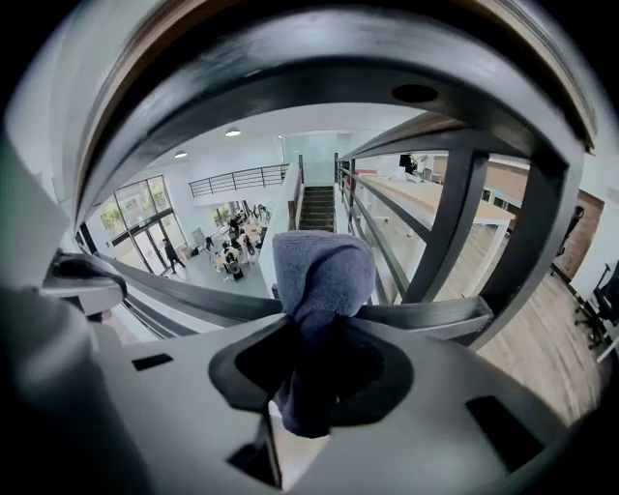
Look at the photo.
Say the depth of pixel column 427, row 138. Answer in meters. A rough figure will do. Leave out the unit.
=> 0.23
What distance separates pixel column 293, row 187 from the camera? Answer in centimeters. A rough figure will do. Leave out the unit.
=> 486
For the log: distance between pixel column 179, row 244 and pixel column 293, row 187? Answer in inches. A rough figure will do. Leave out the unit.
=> 284
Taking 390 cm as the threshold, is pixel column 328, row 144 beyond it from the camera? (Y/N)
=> Y
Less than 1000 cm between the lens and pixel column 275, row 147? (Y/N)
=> Y
